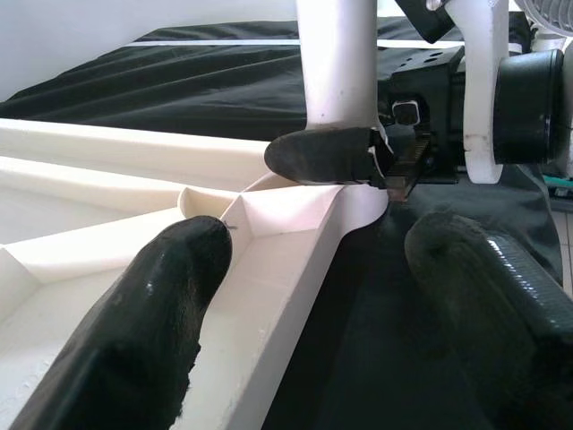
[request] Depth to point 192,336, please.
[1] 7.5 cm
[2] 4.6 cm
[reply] [1]
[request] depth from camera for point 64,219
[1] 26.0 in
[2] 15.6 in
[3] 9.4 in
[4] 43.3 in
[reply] [3]
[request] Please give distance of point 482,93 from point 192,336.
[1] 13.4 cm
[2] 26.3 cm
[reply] [1]
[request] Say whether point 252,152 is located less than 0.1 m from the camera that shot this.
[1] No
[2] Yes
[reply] [1]
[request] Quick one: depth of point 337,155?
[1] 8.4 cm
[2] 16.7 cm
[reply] [2]
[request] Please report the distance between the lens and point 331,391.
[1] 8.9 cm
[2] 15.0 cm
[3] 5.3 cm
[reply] [2]
